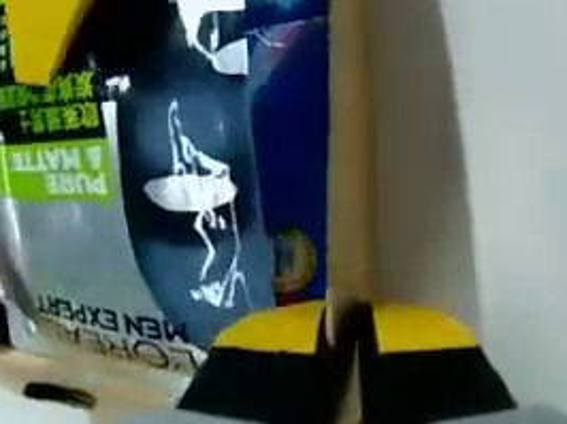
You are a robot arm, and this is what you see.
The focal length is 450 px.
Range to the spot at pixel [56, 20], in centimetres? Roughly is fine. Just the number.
8
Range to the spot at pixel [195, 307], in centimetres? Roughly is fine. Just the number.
13
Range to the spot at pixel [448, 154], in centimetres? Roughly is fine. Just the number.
18
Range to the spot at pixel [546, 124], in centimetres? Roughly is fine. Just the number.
17
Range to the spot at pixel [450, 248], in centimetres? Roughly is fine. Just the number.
17
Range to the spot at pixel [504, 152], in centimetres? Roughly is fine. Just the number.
17
